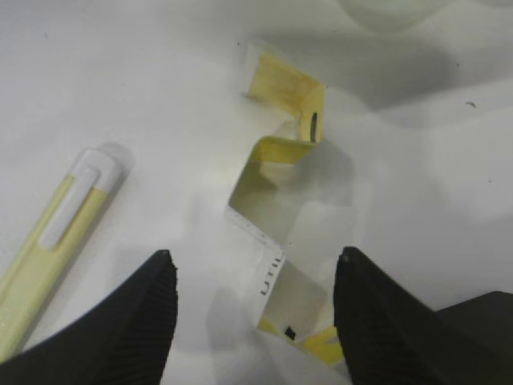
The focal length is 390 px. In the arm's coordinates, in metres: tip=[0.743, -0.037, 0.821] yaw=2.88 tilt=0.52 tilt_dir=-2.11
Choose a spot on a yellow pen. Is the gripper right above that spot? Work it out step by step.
Yellow pen: at (45, 254)
Going straight down, the gripper lands at: (239, 248)
Offset right in the image ~ -0.066 m
Offset up in the image ~ 0.001 m
Image right, in the arm's axes = (cos(yaw), sin(yaw)) = (cos(2.88), sin(2.88)) = (-0.966, 0.259)
Image up, in the arm's axes = (-sin(yaw), cos(yaw)) = (-0.259, -0.966)
Move = offset right * image right + offset up * image up = -0.066 * (-0.966, 0.259) + 0.001 * (-0.259, -0.966) = (0.063, -0.018) m
New position = tip + move = (0.743, -0.037) + (0.063, -0.018) = (0.806, -0.055) m
Length of the move = sqrt(0.063**2 + (-0.018)**2) = 0.066 m
Lined up (within 0.02 m)? 0.066 >= 0.02, so no
